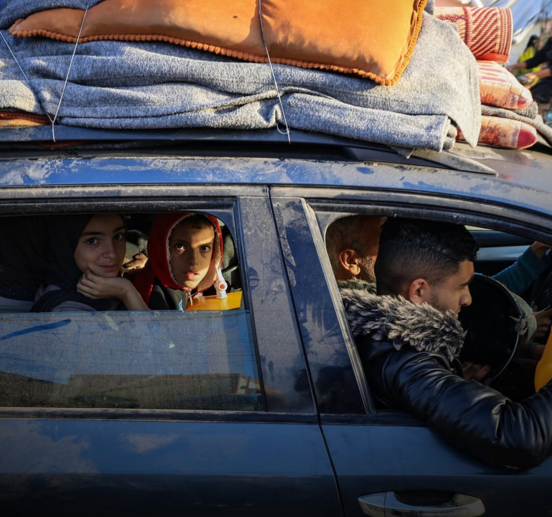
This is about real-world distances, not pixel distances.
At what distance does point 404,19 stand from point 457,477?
1.15 metres

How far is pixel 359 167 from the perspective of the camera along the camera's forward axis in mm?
1628

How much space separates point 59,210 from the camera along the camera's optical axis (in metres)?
1.59

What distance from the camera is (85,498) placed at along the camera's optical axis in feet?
4.86

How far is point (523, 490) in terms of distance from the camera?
1487 millimetres

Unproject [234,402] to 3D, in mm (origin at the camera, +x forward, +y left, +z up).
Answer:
(1564, 97, -334)

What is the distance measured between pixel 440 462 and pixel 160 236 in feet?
3.66

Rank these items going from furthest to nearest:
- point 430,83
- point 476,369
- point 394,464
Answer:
point 476,369 → point 430,83 → point 394,464

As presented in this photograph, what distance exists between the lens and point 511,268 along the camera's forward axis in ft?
9.19

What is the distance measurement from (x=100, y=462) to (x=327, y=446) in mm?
501

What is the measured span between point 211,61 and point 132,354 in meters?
0.78

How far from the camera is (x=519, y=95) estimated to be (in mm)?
2120

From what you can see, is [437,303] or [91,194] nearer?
[91,194]

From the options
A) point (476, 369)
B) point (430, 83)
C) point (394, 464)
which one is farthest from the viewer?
point (476, 369)

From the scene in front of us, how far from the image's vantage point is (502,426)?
1.48 metres

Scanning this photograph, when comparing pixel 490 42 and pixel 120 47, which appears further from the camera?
pixel 490 42

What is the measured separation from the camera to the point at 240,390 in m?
1.56

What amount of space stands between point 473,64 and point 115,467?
144 cm

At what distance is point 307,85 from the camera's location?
1.73 m

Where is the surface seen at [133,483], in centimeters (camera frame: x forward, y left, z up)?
(148, 31, -49)

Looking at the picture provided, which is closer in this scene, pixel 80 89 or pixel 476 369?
pixel 80 89

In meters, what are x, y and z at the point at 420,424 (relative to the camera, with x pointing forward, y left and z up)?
(1.54, -0.33, -0.38)

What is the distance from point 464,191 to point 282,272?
47 centimetres
